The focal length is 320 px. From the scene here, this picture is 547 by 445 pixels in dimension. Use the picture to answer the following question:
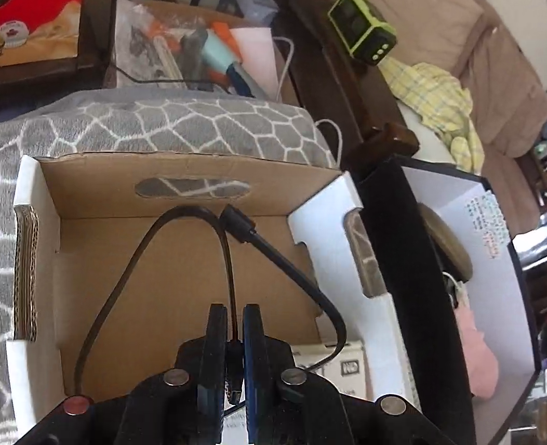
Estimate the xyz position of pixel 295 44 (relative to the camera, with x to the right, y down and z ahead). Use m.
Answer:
(0.056, -0.372, 0.601)

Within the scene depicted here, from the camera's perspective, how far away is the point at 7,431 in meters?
0.094

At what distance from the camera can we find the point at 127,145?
0.198 m

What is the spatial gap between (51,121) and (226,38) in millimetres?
489

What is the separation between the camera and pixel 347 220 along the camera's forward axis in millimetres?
192

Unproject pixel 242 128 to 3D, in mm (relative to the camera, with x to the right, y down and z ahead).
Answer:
(-24, -77, 256)

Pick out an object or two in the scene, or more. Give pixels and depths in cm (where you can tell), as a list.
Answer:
- thin black cable [131, 264]
- open brown cardboard box [183, 262]: 18.3 cm

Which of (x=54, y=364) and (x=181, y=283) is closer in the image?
(x=54, y=364)

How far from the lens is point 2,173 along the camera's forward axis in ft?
0.478

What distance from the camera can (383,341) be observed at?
0.163 meters

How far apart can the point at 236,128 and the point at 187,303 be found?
14.8 centimetres

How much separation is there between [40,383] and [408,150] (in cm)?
49.1

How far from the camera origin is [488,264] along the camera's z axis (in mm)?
444

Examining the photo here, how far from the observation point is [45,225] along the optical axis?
4.69 inches

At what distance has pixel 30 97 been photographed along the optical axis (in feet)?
1.308

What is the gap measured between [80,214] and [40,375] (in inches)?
3.81

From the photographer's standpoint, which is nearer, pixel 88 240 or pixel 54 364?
pixel 54 364

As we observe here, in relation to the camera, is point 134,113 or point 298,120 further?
point 298,120
